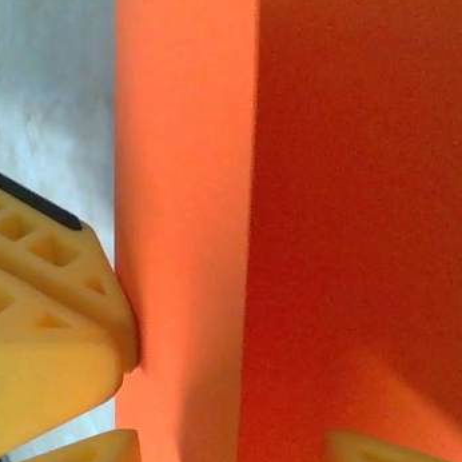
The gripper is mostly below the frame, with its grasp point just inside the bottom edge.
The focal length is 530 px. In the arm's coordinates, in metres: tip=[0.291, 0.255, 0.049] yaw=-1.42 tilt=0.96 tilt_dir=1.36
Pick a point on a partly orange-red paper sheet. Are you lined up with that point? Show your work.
Partly orange-red paper sheet: pixel (407, 92)
Where the gripper would land, going straight down: (232, 456)
Offset right in the image ≈ 0.010 m
Offset up in the image ≈ 0.064 m
Image right, in the arm's axes = (cos(yaw), sin(yaw)) = (cos(-1.42), sin(-1.42)) = (0.150, -0.989)
Image up, in the arm's axes = (-sin(yaw), cos(yaw)) = (0.989, 0.150)
Move = offset right · image right + offset up · image up = 0.010 · (0.150, -0.989) + 0.064 · (0.989, 0.150) = (0.065, 0.000) m
New position = tip + move = (0.291, 0.255) + (0.065, 0.000) = (0.356, 0.255) m
Distance to move = √(0.065² + 0.000²) = 0.065 m
Lined up (within 0.02 m)? 0.065 ≥ 0.02, so no
